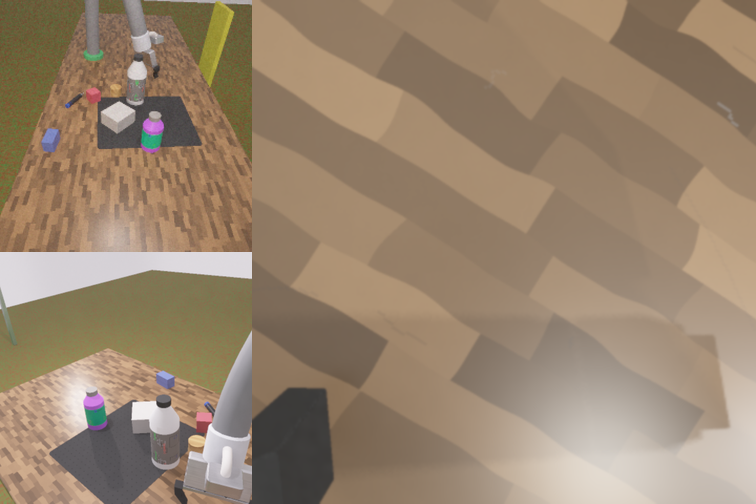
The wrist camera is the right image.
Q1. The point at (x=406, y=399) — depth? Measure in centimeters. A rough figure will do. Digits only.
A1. 13

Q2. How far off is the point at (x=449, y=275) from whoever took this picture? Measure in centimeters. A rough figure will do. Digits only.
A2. 13

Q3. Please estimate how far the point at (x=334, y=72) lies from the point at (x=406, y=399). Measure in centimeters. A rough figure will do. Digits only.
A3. 7

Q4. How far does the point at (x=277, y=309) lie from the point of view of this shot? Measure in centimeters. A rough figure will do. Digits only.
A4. 13

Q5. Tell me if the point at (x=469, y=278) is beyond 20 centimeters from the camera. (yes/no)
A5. No.

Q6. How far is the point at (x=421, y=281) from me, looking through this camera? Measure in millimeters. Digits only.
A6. 134

